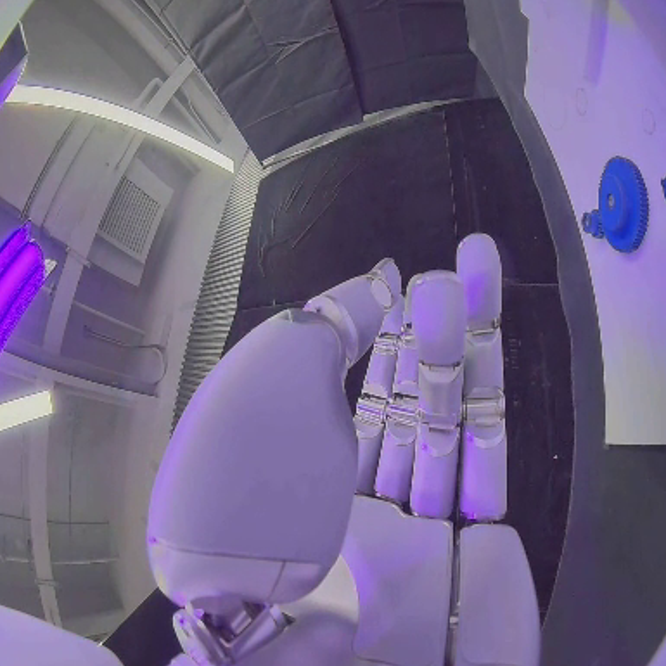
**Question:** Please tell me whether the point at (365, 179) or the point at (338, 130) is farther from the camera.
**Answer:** It's the point at (338, 130).

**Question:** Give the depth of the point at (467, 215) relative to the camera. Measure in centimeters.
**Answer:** Close to 74.2 centimeters.

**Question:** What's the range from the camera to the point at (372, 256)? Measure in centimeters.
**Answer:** Estimated at 86.4 centimeters.

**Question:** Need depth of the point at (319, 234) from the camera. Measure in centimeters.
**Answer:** That's 101.1 centimeters.

